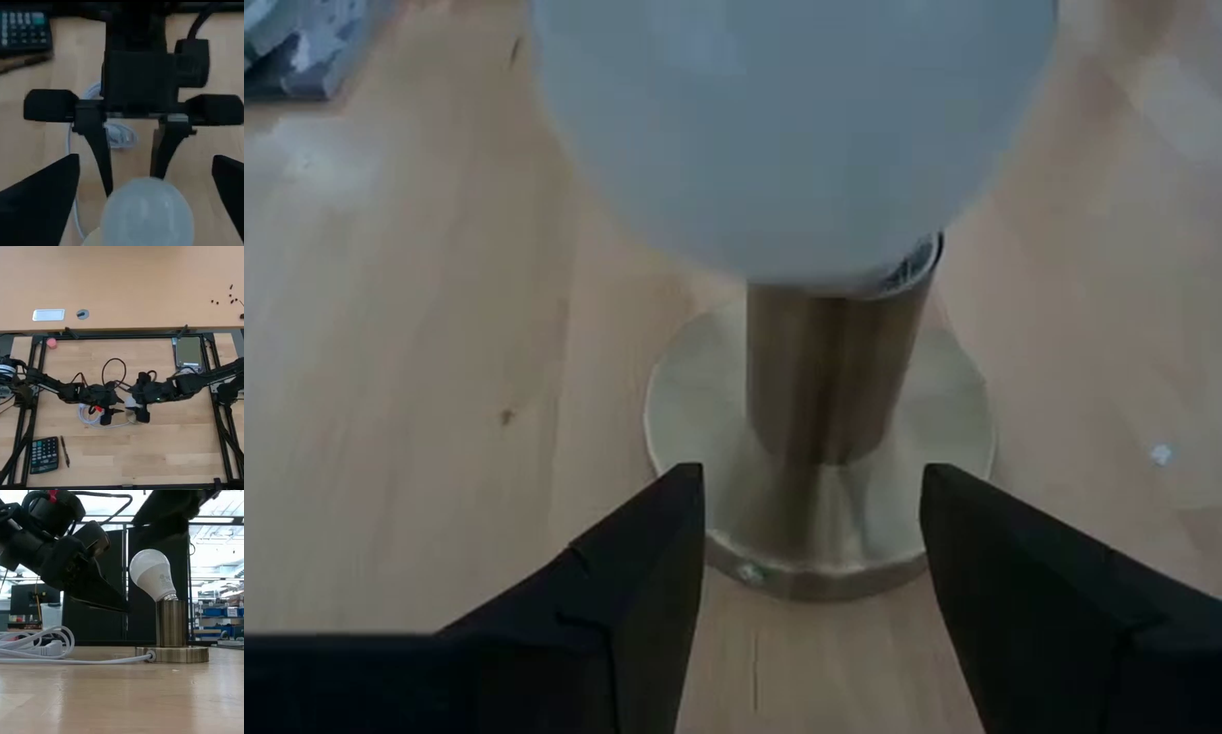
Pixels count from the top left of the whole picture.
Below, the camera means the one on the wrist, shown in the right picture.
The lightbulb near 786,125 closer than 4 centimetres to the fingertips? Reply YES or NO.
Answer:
NO
